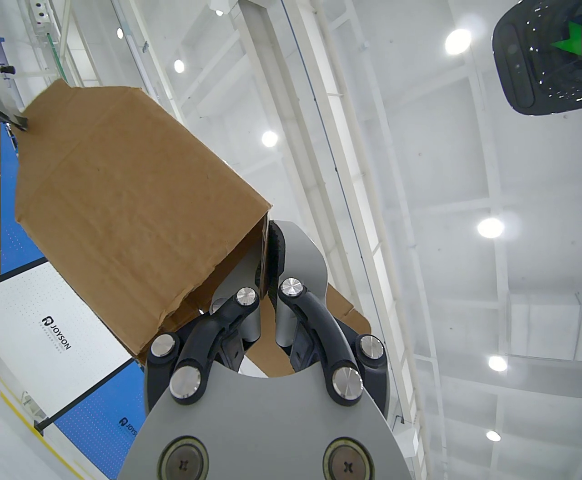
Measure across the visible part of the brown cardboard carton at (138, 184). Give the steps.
Actual size ≈ 7.8 cm
Endpoints: (58, 271), (188, 131)
Size in the image = √((188 − 58)² + (271 − 131)²) = 191 px
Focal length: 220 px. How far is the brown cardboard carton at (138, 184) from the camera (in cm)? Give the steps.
Distance from the camera = focal length × actual size ÷ size in the image = 220 × 7.8 ÷ 191 = 9.0 cm
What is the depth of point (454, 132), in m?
2.924
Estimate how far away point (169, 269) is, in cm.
8.5
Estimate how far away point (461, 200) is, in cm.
324.1
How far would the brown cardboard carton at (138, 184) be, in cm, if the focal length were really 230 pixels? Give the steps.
Distance from the camera = focal length × actual size ÷ size in the image = 230 × 7.8 ÷ 191 = 9.4 cm
